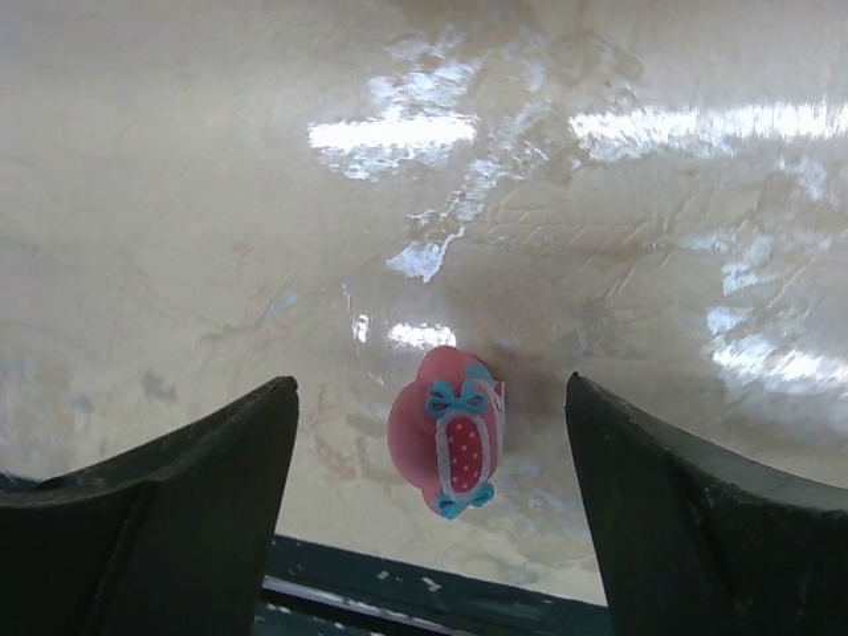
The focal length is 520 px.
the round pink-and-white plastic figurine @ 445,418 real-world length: 5.6 cm
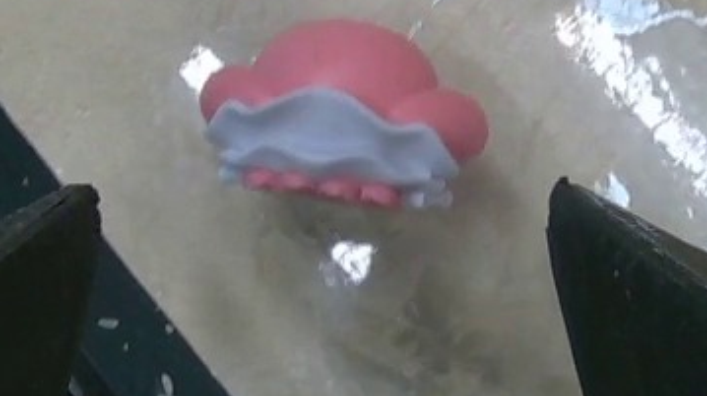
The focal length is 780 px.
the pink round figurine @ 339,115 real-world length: 5.8 cm
